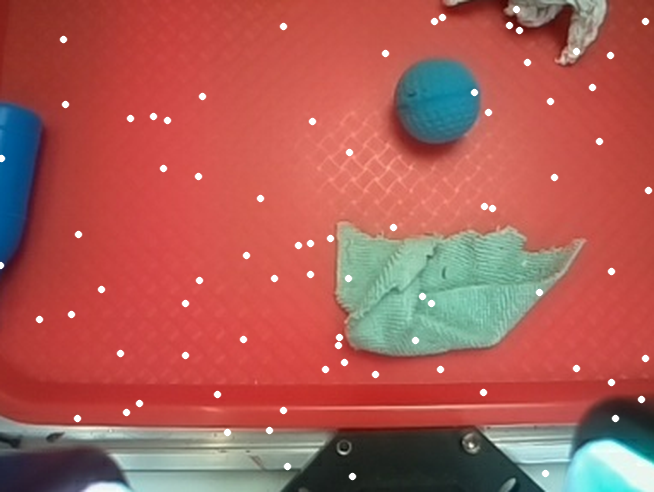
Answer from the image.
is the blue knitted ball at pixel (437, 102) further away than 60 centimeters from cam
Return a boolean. false
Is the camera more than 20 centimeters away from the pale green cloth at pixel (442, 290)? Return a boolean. true
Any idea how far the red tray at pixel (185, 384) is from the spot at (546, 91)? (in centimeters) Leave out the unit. 24.5
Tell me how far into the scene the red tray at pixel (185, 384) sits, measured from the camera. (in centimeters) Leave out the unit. 29.0
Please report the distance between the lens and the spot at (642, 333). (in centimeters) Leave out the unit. 28.3
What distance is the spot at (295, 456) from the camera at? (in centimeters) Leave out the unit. 28.5
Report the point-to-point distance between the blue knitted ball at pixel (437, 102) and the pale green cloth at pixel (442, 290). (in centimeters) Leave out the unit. 9.1
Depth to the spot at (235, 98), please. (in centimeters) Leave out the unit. 30.4
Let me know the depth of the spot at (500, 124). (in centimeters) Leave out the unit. 29.6
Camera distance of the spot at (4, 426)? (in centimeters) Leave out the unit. 29.6
